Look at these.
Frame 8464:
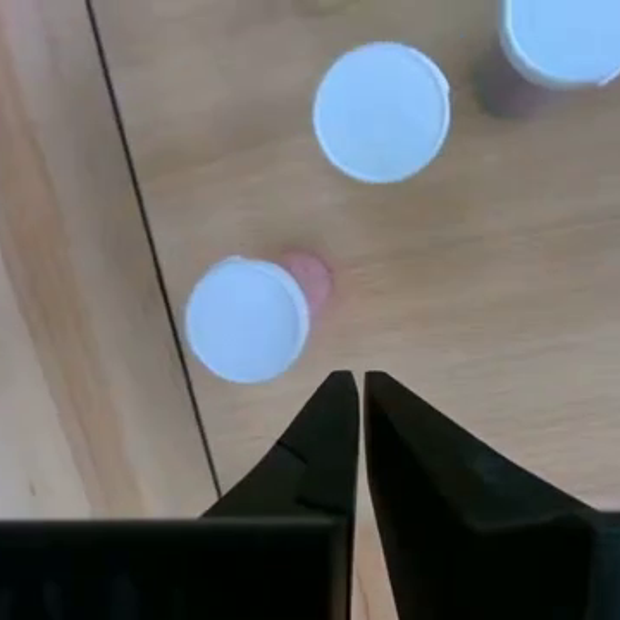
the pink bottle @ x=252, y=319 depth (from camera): 12.1 cm
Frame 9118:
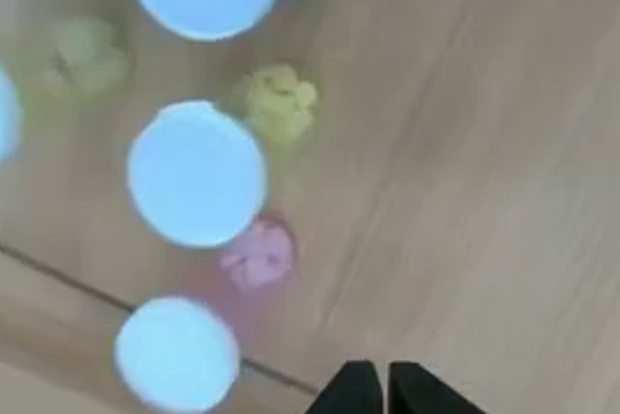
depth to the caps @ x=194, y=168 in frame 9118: 14.2 cm
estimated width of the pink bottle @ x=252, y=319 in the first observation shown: 2.6 cm
